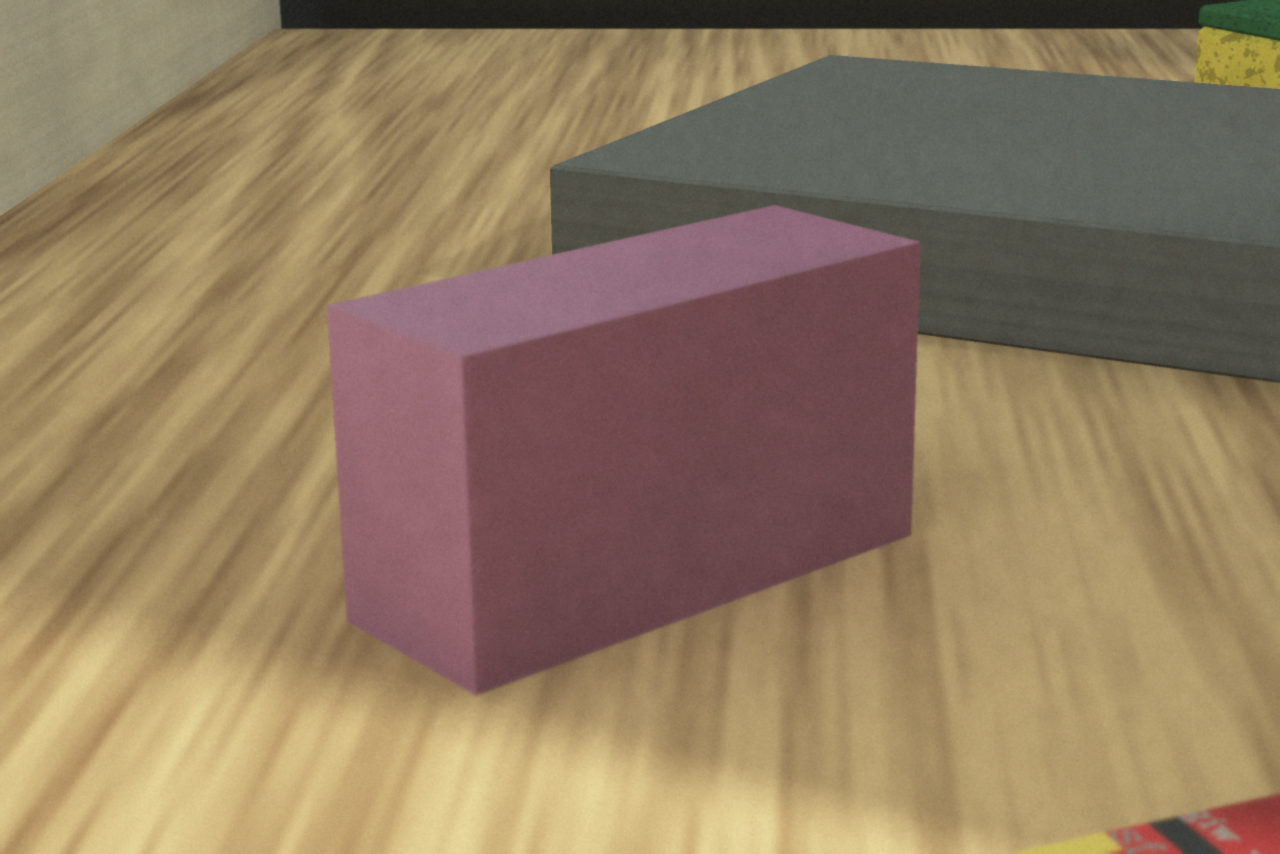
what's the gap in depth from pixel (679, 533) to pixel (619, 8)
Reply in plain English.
Pixel (619, 8) is 22 inches farther back.

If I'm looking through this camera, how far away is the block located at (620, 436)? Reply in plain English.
The block located at (620, 436) sits about 12 inches away.

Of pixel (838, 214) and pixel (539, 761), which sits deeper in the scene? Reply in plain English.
Pixel (838, 214), I'd say.

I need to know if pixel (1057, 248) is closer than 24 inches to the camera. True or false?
true

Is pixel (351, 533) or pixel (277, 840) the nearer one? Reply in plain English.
I'd say pixel (277, 840).

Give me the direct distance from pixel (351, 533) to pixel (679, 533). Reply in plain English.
Looks like 2 inches.

